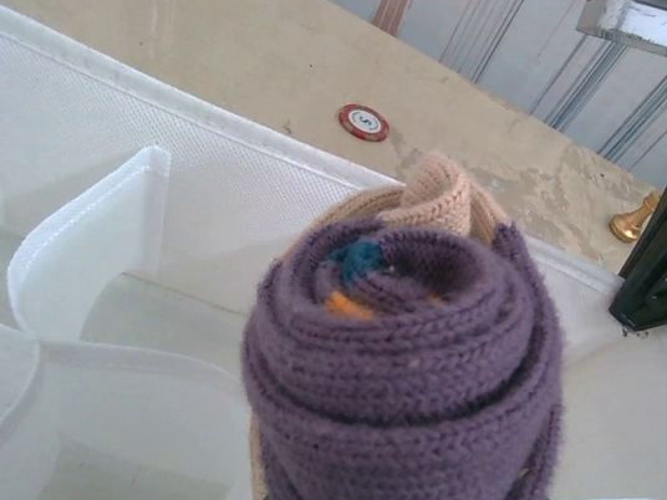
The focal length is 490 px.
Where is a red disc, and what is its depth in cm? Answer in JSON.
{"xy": [357, 118], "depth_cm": 36.8}
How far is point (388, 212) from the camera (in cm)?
8.0
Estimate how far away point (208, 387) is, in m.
0.21
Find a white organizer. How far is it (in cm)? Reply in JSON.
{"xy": [142, 479], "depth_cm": 17.8}
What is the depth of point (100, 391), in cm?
18.9
